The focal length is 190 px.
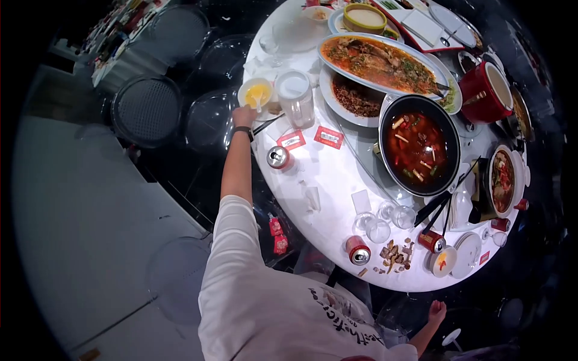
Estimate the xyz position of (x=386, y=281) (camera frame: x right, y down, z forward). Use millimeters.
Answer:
(350, 363, 564)

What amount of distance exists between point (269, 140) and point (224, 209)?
345 millimetres

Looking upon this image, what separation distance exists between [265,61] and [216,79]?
79.0 centimetres

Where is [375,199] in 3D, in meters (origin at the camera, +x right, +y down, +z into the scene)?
(0.271, 0.046, 0.566)

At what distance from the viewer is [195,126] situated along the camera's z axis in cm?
110.1

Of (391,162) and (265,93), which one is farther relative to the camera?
(265,93)

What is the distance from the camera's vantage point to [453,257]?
1.557 feet

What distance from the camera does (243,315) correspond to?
0.17 meters

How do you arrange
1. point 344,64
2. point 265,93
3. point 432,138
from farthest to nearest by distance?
point 265,93 → point 344,64 → point 432,138

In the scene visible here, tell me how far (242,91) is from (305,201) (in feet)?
1.43

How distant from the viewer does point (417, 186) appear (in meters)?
0.41

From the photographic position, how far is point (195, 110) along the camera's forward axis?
101.3cm

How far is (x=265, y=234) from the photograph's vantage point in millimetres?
1130

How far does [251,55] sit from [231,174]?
1.827ft

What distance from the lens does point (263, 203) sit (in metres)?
1.06

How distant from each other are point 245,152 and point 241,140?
0.110 ft

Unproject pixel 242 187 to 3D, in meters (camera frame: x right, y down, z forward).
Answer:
(-0.109, 0.005, 0.390)

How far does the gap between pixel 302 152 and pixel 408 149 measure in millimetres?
327

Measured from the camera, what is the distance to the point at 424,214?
1.511 feet

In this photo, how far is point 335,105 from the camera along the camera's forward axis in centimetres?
49.4

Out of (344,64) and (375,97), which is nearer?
(344,64)

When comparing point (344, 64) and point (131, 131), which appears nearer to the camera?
point (344, 64)

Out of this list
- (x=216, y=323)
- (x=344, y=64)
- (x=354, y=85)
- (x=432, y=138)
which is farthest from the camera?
(x=354, y=85)
